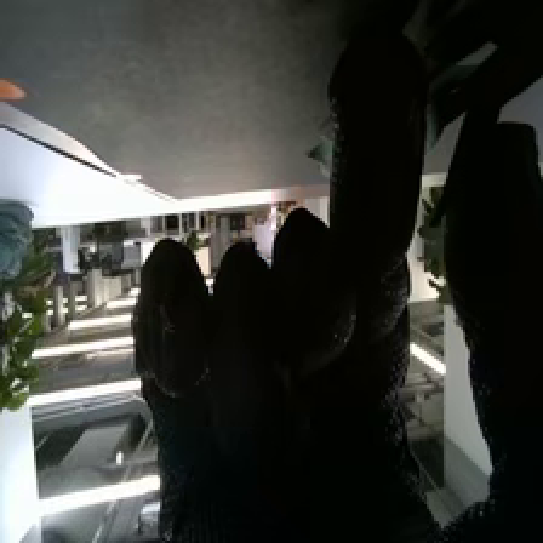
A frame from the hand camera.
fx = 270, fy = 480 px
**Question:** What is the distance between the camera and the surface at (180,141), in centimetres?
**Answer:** It's about 13.2 centimetres away.

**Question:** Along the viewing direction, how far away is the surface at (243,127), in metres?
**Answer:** Approximately 0.126 metres.

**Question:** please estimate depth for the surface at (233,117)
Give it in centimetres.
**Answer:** I'd estimate 11.7 centimetres.

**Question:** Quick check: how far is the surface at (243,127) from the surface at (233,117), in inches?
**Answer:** Estimated: 0.4 inches.

